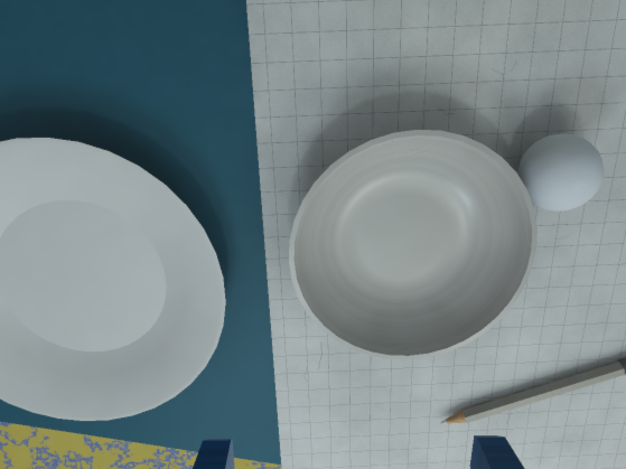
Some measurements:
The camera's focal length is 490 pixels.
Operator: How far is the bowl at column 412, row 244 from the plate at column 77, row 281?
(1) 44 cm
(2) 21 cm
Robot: (2) 21 cm
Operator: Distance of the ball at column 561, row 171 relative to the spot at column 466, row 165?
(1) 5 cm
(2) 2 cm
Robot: (1) 5 cm
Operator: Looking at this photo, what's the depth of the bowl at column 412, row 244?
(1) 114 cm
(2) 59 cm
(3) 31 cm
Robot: (3) 31 cm
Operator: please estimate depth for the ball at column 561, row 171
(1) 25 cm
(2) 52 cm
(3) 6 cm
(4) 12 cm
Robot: (1) 25 cm
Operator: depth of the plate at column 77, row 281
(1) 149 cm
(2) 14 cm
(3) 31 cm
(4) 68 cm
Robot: (3) 31 cm
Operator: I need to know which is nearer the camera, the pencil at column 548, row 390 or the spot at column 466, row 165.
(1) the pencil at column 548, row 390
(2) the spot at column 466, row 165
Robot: (2) the spot at column 466, row 165
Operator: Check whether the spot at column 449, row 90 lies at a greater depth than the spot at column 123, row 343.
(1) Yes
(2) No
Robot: (2) No
